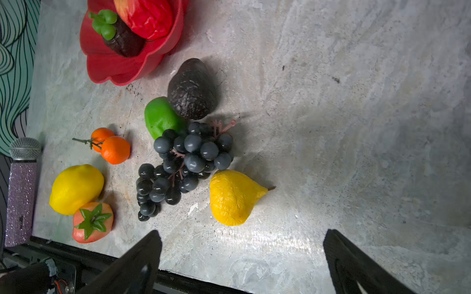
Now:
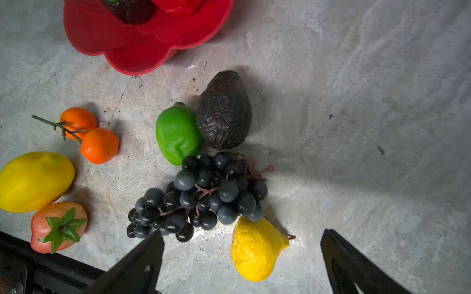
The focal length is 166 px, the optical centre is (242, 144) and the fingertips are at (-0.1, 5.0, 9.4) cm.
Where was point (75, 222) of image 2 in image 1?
[102, 215]
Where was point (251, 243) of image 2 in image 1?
[217, 184]
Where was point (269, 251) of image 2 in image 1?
[235, 189]
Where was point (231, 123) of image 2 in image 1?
[189, 89]
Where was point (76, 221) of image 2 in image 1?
[103, 215]
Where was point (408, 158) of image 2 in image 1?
[365, 77]
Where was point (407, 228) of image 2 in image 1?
[385, 146]
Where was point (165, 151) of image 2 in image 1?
[152, 132]
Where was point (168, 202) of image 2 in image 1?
[157, 173]
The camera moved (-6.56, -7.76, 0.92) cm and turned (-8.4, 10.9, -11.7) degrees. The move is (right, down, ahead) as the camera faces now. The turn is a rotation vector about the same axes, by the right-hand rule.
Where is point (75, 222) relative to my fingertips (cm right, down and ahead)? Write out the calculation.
Same point in image 1: (102, 215)
Lens distortion: small
Without the rotation = (102, 215) rotated by (8.4, -10.9, 11.7) degrees = (33, 162)
Shift in y = 162 − 222 = -60 px
Pixels from centre = 162 − 144 = 18 px
Depth = (focal length × move down − pixels from centre × move ahead) / shift = (166 × (-7.76) − 18 × 0.92) / (-60) = (-1288.16 − 16.56) / (-60) = -1304.72 / (-60) = 21.7 cm
Right of the camera ≈ -22.0 cm
Down from the camera ≈ 9.6 cm
Offset = (right, down, depth) − fingertips = (-22.0, 9.6, 21.7) − (-0.1, 5.0, 9.4) = (-21.9, 4.6, 12.3) cm
Between the fingers? no
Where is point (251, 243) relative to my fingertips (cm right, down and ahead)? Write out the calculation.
Same point in image 1: (217, 184)
Lens distortion: small
Without the rotation = (217, 184) rotated by (8.4, -10.9, 11.7) degrees = (179, 151)
Shift in y = 151 − 243 = -92 px
Pixels from centre = 151 − 144 = 7 px
Depth = (focal length × move down − pixels from centre × move ahead) / shift = (166 × (-7.76) − 7 × 0.92) / (-92) = (-1288.16 − 6.44) / (-92) = -1294.6 / (-92) = 14.1 cm
Right of the camera ≈ 0.8 cm
Down from the camera ≈ 7.9 cm
Offset = (right, down, depth) − fingertips = (0.8, 7.9, 14.1) − (-0.1, 5.0, 9.4) = (0.9, 2.9, 4.7) cm
Between the fingers? no
